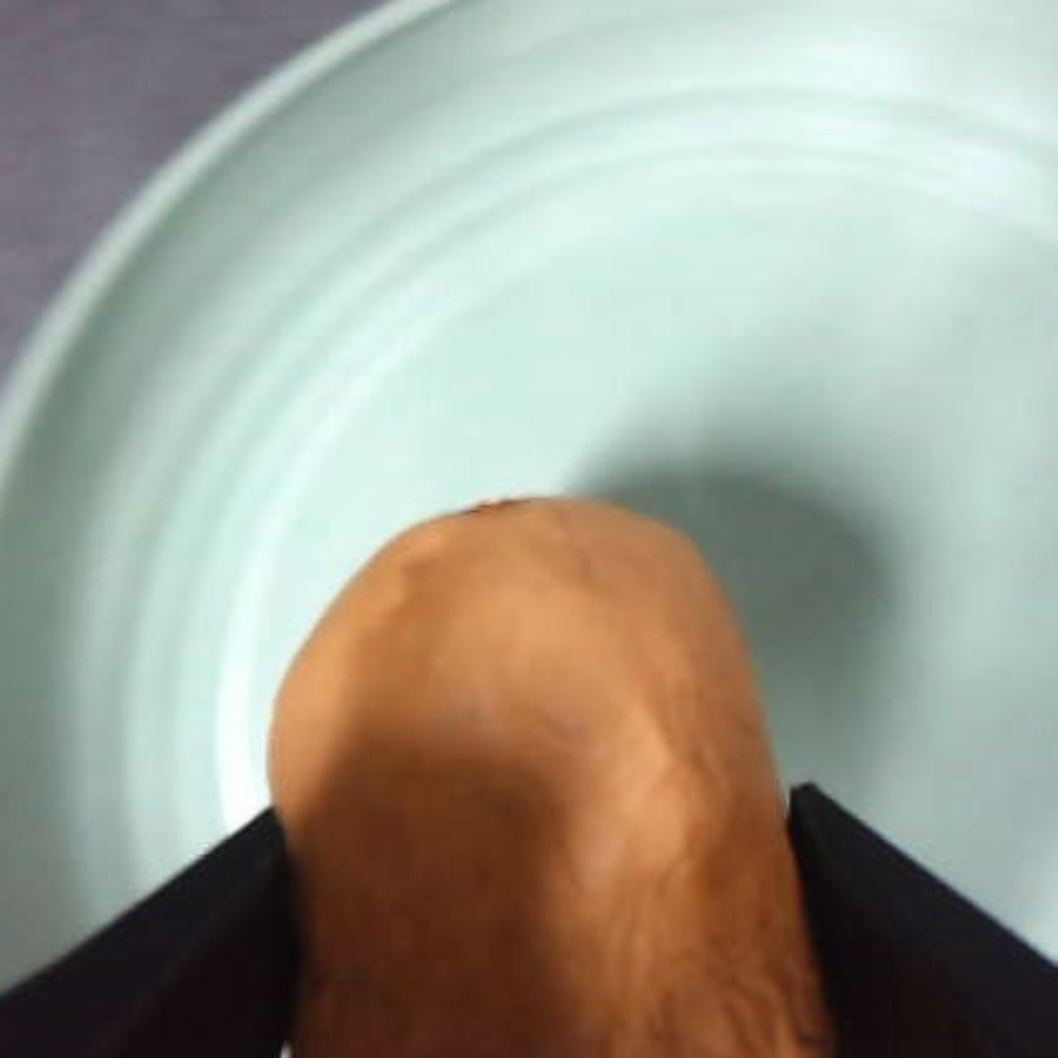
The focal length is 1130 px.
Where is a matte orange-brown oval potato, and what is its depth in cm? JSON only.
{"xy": [561, 966], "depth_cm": 9.4}
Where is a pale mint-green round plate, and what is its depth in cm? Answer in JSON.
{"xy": [895, 270], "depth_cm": 14.6}
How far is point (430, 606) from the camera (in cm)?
10.3
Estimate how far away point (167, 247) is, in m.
0.15
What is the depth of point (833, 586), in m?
0.15
